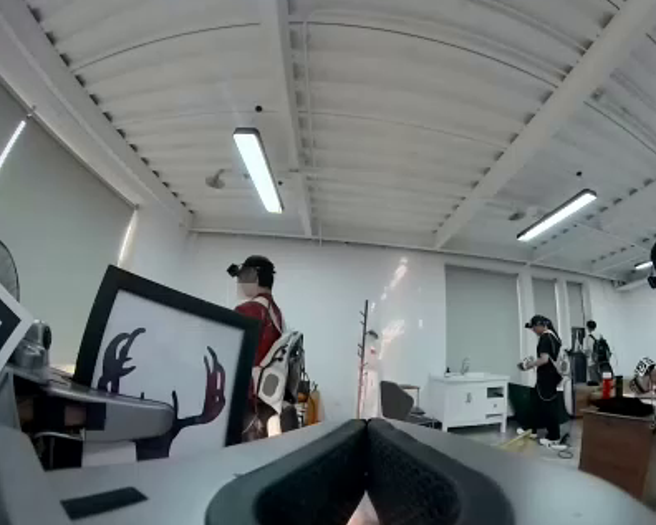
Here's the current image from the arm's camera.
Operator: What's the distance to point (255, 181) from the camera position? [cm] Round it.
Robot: 246
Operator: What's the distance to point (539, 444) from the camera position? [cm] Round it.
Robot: 185
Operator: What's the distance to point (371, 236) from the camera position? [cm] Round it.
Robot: 397
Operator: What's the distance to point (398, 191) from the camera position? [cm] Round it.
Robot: 300
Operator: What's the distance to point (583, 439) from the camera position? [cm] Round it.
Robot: 83
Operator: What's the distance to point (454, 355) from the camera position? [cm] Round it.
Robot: 344
